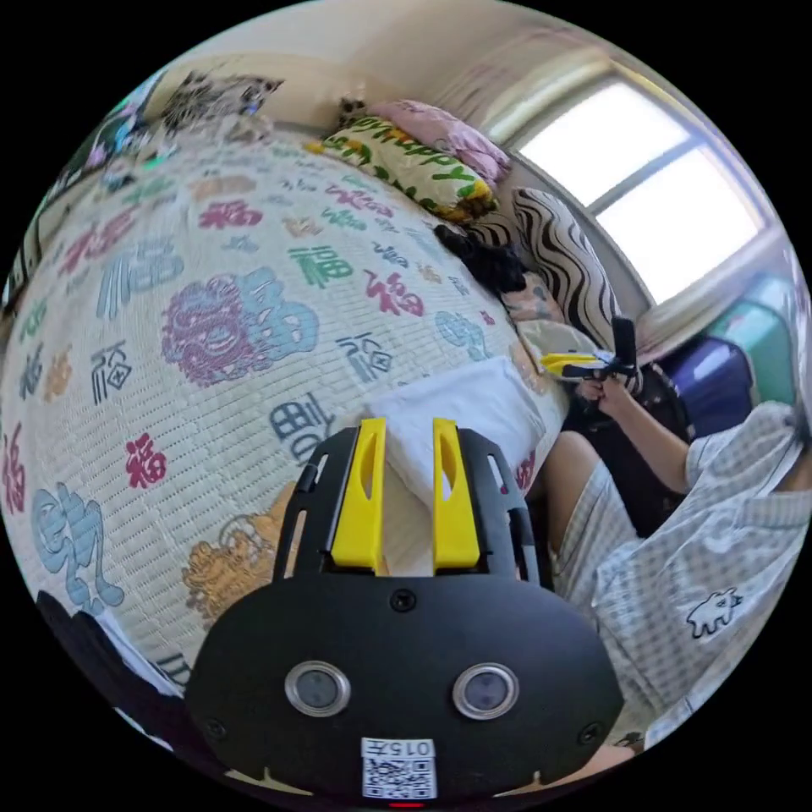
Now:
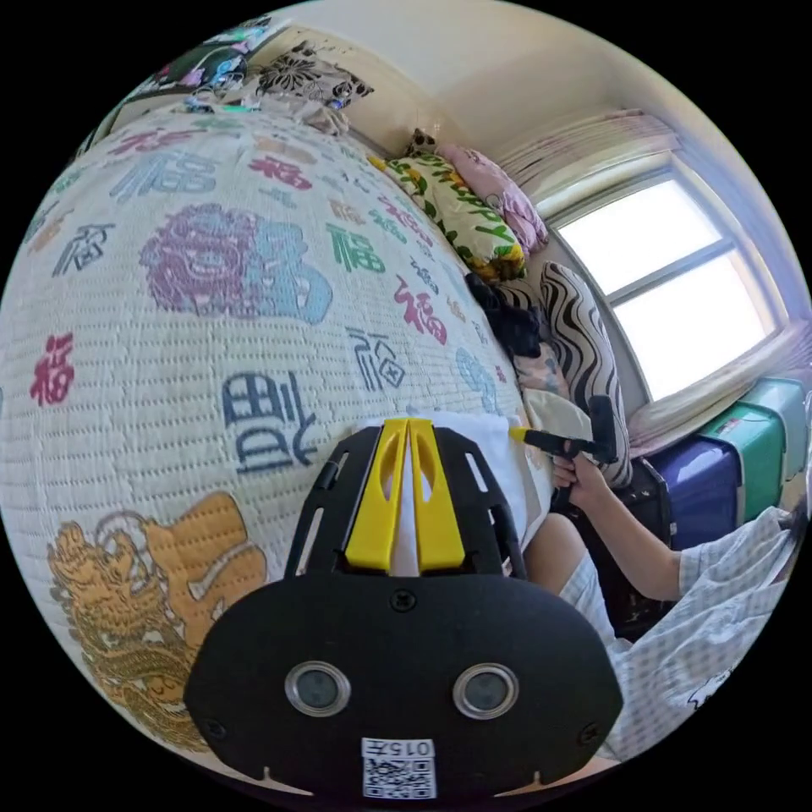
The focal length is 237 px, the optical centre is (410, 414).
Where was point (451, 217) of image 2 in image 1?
[405, 174]
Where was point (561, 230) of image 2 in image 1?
[521, 150]
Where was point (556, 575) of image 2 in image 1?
[570, 488]
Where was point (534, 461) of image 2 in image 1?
[537, 389]
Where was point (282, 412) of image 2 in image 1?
[312, 421]
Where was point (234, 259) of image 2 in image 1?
[234, 326]
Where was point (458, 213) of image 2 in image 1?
[410, 168]
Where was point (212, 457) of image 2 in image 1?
[279, 463]
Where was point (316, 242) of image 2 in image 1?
[288, 274]
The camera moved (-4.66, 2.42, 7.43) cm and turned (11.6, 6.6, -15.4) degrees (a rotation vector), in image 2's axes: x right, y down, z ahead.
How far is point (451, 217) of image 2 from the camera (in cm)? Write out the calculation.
Same point in image 1: (405, 174)
Lens distortion: too large to triangulate
Depth ≈ 87.5 cm
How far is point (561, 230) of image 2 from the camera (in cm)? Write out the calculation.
Same point in image 1: (521, 150)
Lens distortion: too large to triangulate
Depth ≈ 126.2 cm
